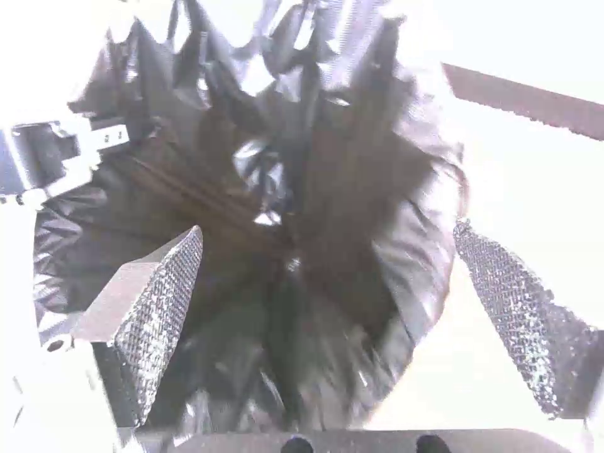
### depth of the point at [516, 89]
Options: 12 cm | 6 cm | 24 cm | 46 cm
46 cm

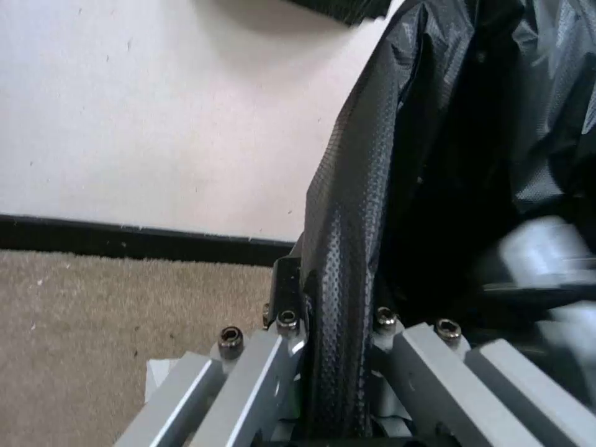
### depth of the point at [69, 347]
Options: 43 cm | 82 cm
43 cm

